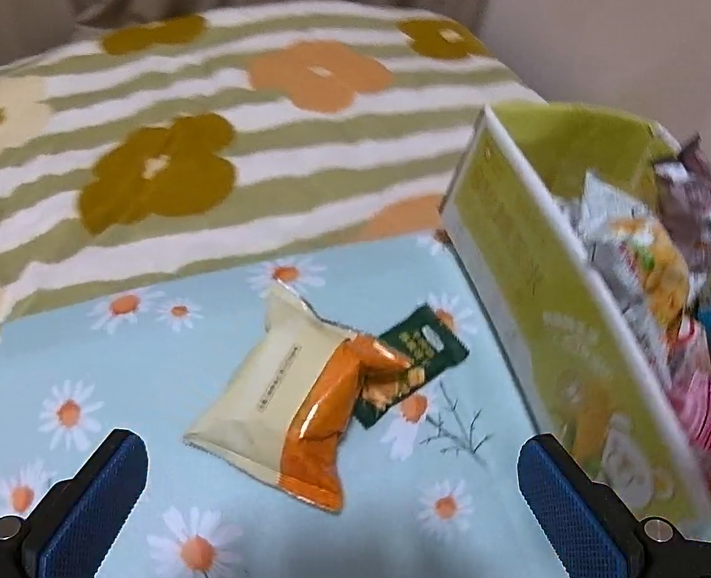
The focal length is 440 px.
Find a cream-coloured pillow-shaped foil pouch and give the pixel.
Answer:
(256,395)

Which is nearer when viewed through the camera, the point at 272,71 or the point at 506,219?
the point at 506,219

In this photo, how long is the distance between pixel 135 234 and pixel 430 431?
1.563 feet

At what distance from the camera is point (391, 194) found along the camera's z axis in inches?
25.82

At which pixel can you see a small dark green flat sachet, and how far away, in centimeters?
[417, 359], 30.7 centimeters

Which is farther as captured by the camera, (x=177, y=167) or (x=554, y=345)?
(x=177, y=167)

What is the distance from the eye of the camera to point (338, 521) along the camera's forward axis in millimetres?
246

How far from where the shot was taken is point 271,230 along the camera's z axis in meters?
0.60

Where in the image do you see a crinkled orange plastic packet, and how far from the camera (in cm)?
[328, 423], 23.7 cm

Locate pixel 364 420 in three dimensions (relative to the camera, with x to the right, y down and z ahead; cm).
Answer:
(0.6, 8.7, 28.5)

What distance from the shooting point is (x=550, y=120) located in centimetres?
32.4

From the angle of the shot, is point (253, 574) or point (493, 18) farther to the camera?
point (493, 18)

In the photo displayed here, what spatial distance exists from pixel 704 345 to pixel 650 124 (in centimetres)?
23.4

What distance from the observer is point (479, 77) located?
91.1 cm

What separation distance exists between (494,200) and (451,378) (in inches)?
5.16

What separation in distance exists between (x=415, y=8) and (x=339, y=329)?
1.38m

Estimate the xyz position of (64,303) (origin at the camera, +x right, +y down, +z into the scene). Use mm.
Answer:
(-354, 14, 452)

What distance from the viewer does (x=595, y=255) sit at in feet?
0.69

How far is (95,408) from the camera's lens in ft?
0.84

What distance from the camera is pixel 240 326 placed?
12.26 inches
